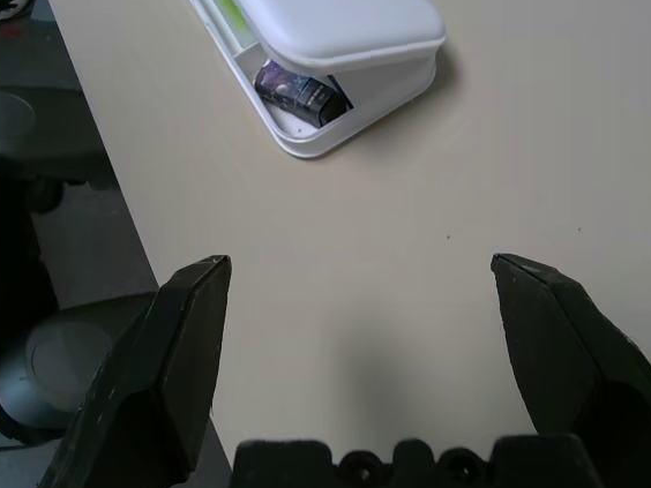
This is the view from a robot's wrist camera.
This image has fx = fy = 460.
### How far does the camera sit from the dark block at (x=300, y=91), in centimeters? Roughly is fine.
Depth: 22 cm.

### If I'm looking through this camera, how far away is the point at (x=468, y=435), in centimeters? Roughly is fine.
About 18 cm from the camera.

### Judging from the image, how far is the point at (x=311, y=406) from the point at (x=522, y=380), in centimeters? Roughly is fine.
About 11 cm, straight-line.

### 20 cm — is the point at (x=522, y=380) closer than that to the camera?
yes

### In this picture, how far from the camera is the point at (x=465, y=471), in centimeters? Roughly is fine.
The point at (x=465, y=471) sits about 6 cm away.

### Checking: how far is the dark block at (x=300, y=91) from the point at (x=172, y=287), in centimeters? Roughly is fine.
Looks like 14 cm.

